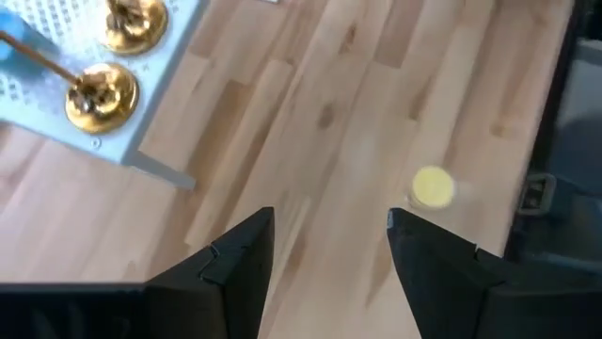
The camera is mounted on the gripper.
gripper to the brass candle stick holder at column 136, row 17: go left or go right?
For the brass candle stick holder at column 136, row 17, it's left.
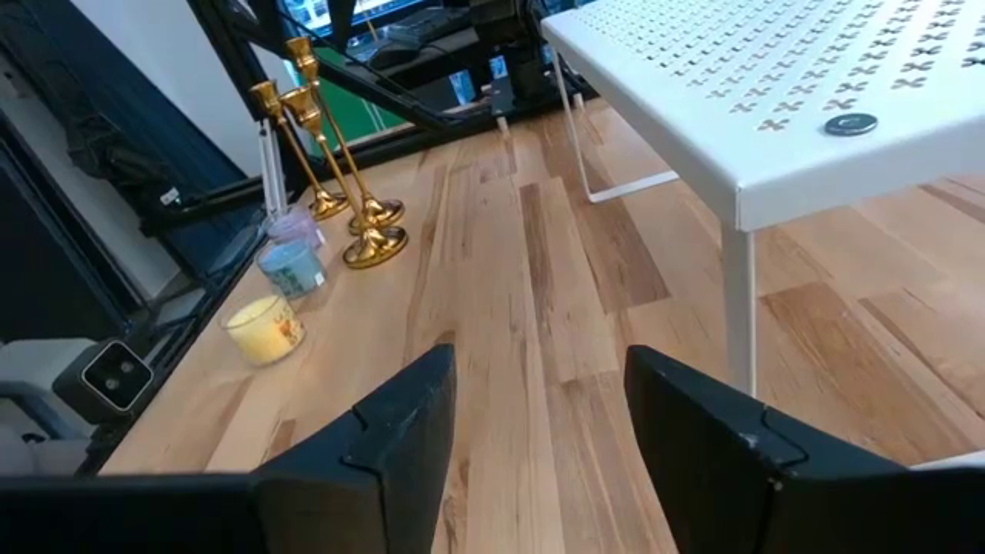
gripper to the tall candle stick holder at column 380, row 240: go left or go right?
For the tall candle stick holder at column 380, row 240, it's left.
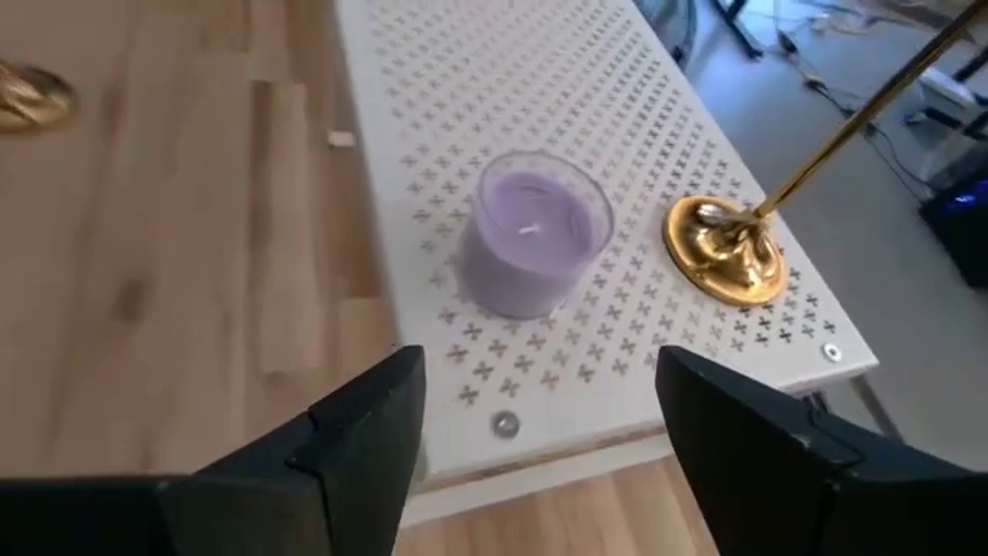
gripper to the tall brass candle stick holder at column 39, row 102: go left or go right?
For the tall brass candle stick holder at column 39, row 102, it's left.
